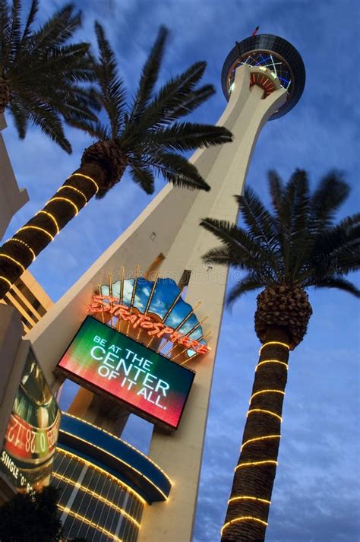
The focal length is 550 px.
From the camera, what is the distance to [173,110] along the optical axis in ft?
52.1

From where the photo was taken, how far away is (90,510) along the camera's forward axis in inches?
731

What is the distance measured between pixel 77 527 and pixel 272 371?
32.6 ft

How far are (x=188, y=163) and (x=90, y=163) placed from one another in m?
2.98

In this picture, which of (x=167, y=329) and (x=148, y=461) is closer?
(x=148, y=461)

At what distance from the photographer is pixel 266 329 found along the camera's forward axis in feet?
43.7

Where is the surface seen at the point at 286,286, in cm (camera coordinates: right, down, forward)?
(265, 38, 1377)

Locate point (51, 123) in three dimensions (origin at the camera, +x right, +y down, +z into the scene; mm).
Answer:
(-4050, -4636, 17438)

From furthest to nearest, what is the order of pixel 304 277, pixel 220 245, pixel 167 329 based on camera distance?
pixel 220 245, pixel 167 329, pixel 304 277

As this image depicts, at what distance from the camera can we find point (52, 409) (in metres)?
9.28

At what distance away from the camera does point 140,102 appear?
1543 centimetres

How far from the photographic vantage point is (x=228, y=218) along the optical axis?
1416 inches

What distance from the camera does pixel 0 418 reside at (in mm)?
7539

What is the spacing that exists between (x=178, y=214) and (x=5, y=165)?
17008mm

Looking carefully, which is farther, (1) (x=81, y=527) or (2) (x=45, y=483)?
(1) (x=81, y=527)

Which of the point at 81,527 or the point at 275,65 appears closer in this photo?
the point at 81,527

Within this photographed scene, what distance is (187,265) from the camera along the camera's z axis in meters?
33.3

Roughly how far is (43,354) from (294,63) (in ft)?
134

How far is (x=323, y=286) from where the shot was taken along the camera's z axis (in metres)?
14.6

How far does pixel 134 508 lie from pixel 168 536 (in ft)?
5.21

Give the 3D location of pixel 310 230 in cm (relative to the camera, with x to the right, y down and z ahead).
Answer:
(353, -109, 1502)

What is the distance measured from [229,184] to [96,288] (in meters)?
16.6

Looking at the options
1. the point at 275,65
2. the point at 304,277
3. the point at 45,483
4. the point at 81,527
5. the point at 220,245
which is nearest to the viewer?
the point at 45,483
